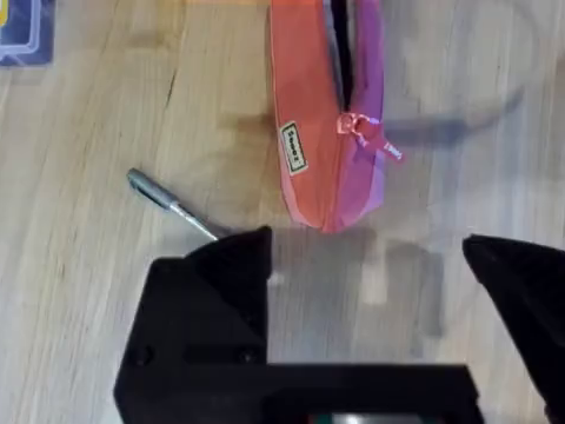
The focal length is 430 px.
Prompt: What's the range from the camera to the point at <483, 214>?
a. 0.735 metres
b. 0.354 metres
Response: b.

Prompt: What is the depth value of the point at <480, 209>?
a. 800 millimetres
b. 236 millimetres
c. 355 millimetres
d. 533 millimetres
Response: c.

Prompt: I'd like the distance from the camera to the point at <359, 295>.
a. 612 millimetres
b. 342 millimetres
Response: b.

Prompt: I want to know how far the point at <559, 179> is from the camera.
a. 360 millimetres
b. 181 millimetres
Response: a.

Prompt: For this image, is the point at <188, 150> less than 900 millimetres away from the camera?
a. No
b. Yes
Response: b.

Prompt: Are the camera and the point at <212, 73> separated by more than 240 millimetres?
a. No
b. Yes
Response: b.

